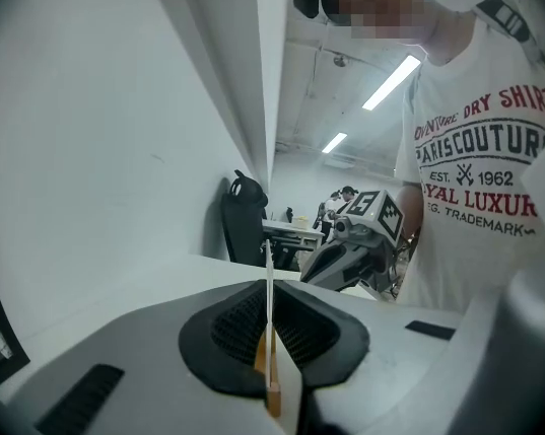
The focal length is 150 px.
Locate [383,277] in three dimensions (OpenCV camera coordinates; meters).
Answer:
(0.176, 0.098, 0.210)

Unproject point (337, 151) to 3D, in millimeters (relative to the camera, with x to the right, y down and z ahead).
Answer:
(2189, -2177, 4635)

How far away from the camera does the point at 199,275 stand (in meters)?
0.377

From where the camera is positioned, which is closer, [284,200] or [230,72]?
[230,72]

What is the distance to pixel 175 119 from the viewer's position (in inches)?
11.79

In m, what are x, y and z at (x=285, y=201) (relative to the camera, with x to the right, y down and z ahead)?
(0.423, -0.516, 4.848)

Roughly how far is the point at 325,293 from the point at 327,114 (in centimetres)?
380.2

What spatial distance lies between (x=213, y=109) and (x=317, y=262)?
62.5cm

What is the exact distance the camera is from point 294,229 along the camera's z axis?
6.879ft

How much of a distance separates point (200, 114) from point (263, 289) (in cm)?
54.6

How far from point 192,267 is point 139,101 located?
0.428 m

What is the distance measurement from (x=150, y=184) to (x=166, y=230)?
0.466 feet

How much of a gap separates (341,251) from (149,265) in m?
0.412

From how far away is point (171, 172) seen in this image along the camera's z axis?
0.345 metres

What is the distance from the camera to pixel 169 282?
304 millimetres

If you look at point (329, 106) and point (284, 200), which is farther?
point (284, 200)

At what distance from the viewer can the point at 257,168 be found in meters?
2.017

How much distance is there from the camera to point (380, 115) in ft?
8.126

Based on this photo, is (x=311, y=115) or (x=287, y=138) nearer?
(x=311, y=115)

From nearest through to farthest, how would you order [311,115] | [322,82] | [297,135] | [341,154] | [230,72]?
[230,72], [322,82], [311,115], [297,135], [341,154]

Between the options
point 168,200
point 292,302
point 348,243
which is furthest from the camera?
point 168,200

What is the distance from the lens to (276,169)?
486.0cm

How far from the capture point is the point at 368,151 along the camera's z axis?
417.3 centimetres
